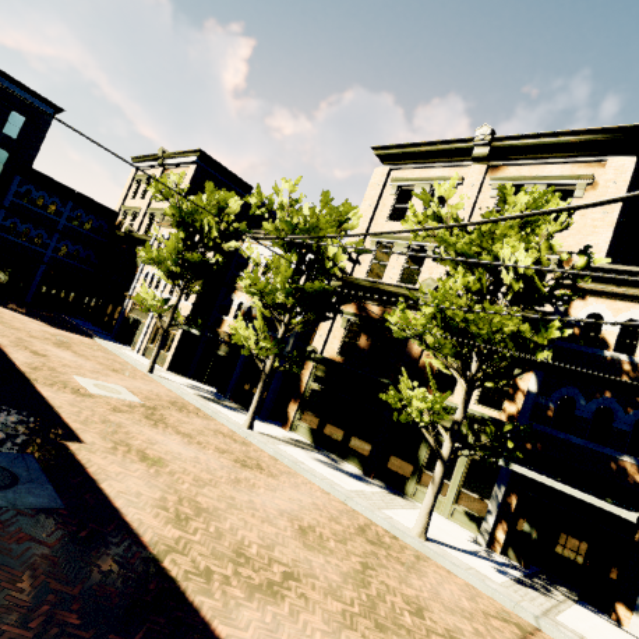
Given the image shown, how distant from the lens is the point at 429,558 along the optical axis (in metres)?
11.8

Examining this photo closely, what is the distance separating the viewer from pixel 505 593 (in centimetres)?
1106

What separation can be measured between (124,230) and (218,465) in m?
28.2

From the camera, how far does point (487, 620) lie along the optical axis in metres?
9.47

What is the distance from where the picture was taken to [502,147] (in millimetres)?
19056

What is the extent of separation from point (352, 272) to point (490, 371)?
9853mm

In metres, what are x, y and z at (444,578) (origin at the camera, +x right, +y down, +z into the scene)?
(2.90, 6.10, 10.83)

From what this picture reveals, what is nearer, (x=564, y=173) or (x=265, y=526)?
(x=265, y=526)

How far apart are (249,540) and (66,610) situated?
405cm

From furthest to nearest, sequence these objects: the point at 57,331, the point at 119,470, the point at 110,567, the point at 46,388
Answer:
1. the point at 57,331
2. the point at 46,388
3. the point at 119,470
4. the point at 110,567

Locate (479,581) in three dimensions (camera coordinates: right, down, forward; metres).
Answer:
(3.81, 6.31, 11.15)

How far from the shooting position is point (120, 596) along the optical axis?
5484 mm

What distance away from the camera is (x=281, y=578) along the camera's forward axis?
25.0 ft

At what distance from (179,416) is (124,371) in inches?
249

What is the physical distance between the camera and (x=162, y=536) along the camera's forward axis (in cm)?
735

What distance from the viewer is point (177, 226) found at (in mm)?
22741

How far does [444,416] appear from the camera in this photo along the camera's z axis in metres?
12.3

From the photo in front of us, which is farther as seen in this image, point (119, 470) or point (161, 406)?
point (161, 406)

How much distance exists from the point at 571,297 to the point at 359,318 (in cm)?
864

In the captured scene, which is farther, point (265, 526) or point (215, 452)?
point (215, 452)

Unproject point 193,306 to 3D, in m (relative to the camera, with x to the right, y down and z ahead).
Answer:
(-7.59, -0.80, 26.09)

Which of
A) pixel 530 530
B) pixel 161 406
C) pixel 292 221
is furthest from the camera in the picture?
pixel 292 221

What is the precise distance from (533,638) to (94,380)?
50.5 ft
